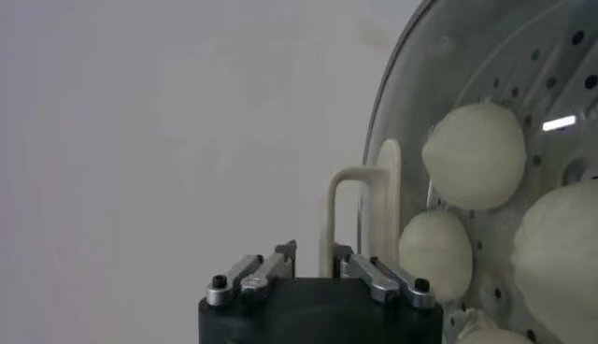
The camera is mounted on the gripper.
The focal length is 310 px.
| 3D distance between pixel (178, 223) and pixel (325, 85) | 33.2 cm. |
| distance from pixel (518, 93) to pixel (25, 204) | 66.6 cm. |
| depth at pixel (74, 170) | 50.3 cm. |
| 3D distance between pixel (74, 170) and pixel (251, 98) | 31.6 cm. |
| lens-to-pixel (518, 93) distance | 20.3 cm. |
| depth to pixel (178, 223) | 49.7 cm. |
